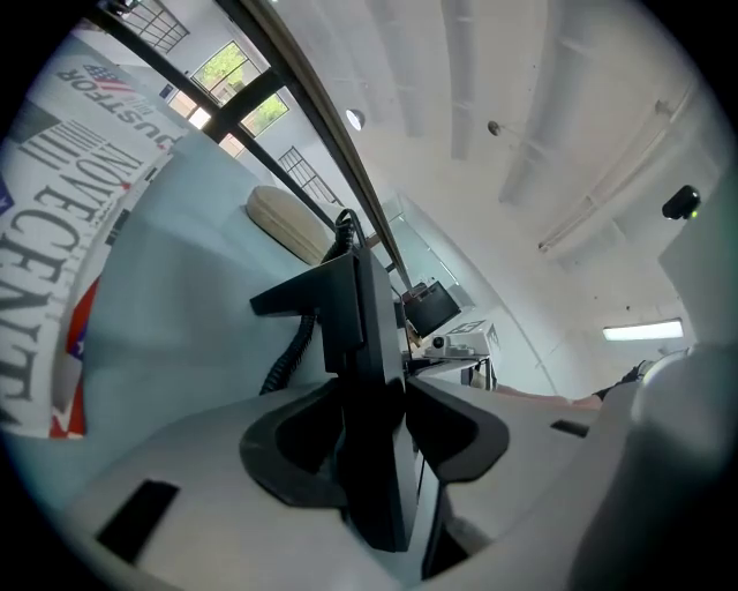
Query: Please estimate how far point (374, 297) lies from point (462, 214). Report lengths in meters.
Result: 3.90 metres or so.
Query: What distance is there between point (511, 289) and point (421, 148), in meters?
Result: 3.90 metres or so.
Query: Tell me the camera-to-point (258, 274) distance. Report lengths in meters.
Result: That's 0.16 metres.
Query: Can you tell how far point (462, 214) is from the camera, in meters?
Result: Looks like 3.10 metres.
